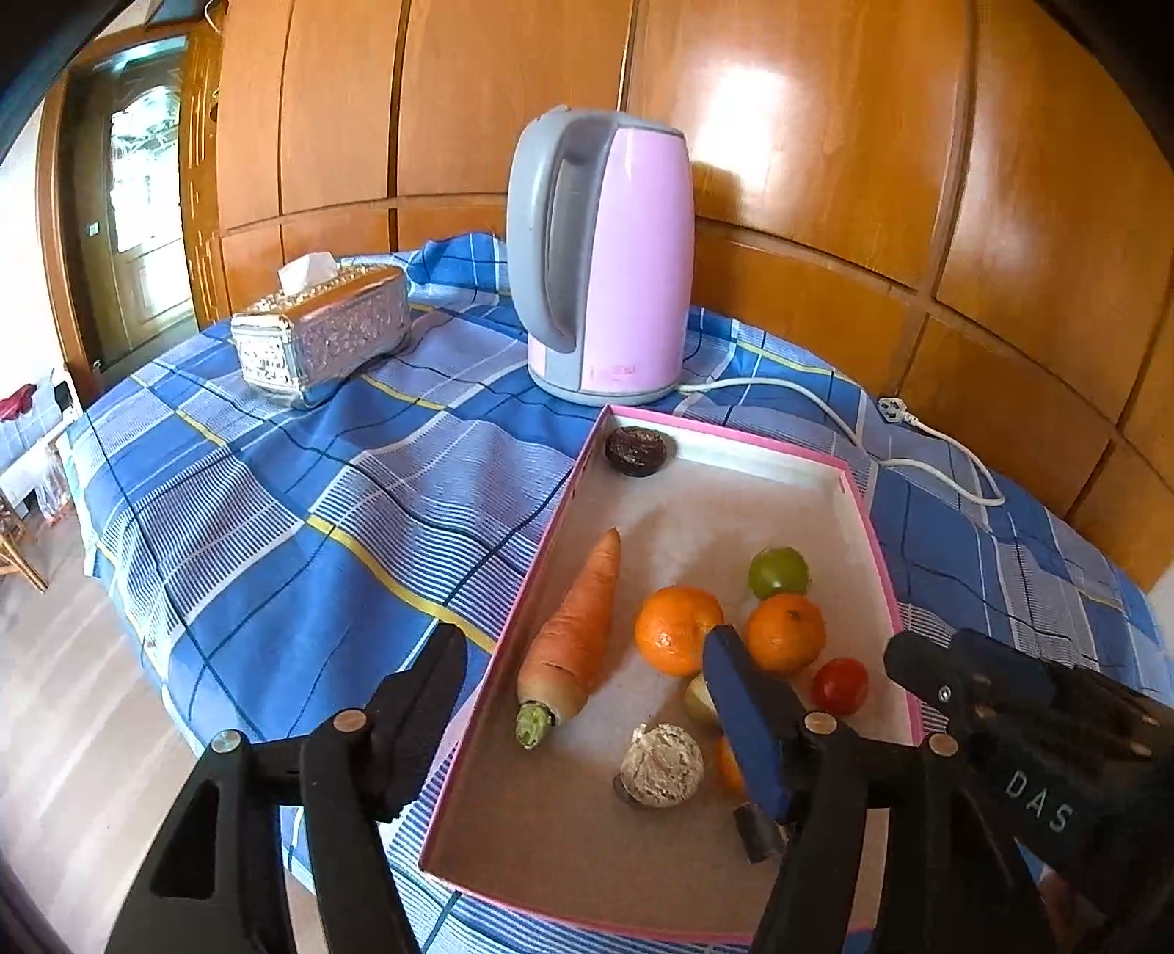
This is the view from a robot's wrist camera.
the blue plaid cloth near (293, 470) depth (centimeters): 29.0
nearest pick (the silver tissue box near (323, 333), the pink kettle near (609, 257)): pink kettle
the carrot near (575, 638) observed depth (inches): 7.0
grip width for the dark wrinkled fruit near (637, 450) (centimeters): 4.3
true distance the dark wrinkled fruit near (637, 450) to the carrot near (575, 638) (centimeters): 15.3
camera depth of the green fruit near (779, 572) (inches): 8.3
